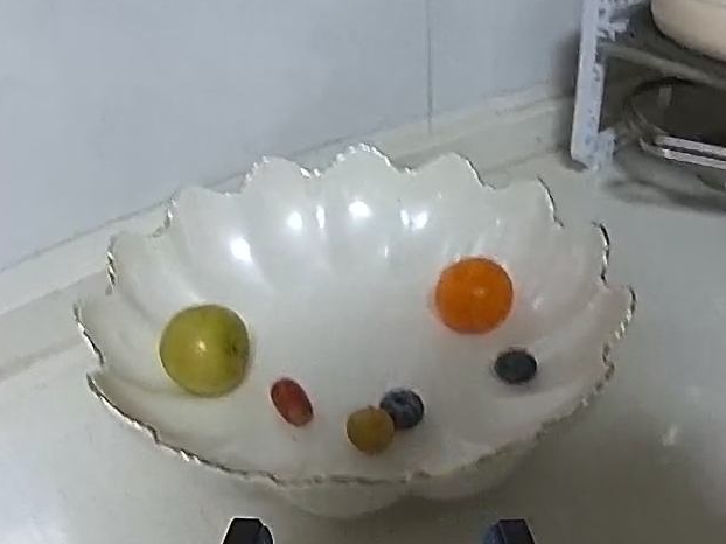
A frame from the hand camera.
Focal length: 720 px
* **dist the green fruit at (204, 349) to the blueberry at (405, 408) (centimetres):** 10.6
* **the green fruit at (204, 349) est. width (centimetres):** 4.8
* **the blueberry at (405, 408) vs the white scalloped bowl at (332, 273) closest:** blueberry
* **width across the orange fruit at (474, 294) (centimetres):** 4.5
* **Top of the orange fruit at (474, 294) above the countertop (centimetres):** 4.5
